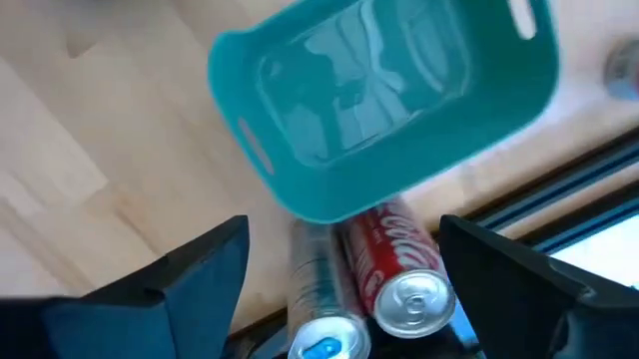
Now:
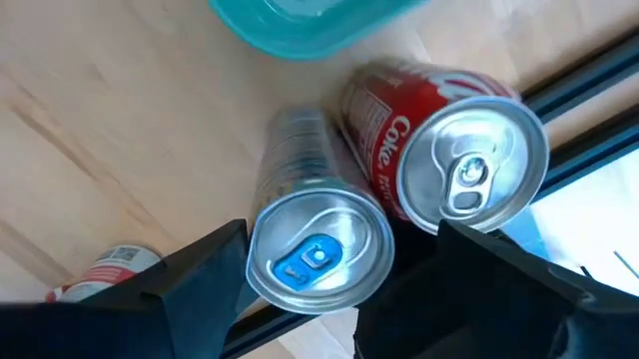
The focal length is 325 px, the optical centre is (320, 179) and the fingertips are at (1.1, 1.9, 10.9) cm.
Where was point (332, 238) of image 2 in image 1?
[337, 340]
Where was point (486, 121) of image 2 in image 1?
[424, 278]
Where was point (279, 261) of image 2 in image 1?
[306, 350]
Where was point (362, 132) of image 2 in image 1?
[357, 262]
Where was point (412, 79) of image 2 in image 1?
[386, 241]
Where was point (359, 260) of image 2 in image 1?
[351, 351]
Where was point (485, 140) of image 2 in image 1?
[423, 288]
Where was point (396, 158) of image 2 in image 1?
[375, 294]
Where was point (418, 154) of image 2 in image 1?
[387, 293]
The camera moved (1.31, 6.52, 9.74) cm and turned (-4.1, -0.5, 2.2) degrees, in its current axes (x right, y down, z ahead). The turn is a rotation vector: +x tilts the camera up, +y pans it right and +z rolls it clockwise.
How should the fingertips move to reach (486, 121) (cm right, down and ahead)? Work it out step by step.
In image 1: (424, 278)
Lens distortion: small
Corrected for the turn = (424, 278) rotated by (4.1, 0.5, -2.2) degrees = (428, 249)
Disparity in y = 249 − 121 = 128 px
Pixels from centre = 249 − 179 = 70 px
Depth = (focal length × move down − pixels from centre × move ahead) / disparity = (325 × 6.52 − 70 × 9.74) / 128 = (2119 − 681.8) / 128 = 1437.2 / 128 = 11.2 cm
Right of the camera = (x − centre x) × depth / focal length = (486 − 320) × 11.2 / 325 = 5.7 cm
Down from the camera = (y − centre y) × depth / focal length = (121 − 179) × 11.2 / 325 = -2.0 cm
Offset = (right, down, depth) − fingertips = (5.7, -2.0, 11.2) − (1.1, 1.9, 10.9) = (4.6, -3.9, 0.3) cm
Would closing now pinch that exact spot? no
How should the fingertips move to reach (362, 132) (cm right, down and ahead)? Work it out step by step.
In image 1: (357, 262)
Lens distortion: small
Corrected for the turn = (357, 262) rotated by (4.1, 0.5, -2.2) degrees = (362, 236)
Disparity in y = 236 − 132 = 104 px
Pixels from centre = 236 − 179 = 57 px
Depth = (focal length × move down − pixels from centre × move ahead) / disparity = (325 × 6.52 − 57 × 9.74) / 104 = (2119 − 555.18) / 104 = 1563.82 / 104 = 15.0 cm
Right of the camera = (x − centre x) × depth / focal length = (362 − 320) × 15.0 / 325 = 1.9 cm
Down from the camera = (y − centre y) × depth / focal length = (132 − 179) × 15.0 / 325 = -2.2 cm
Offset = (right, down, depth) − fingertips = (1.9, -2.2, 15.0) − (1.1, 1.9, 10.9) = (0.8, -4.1, 4.1) cm
Would closing now pinch that exact spot? no
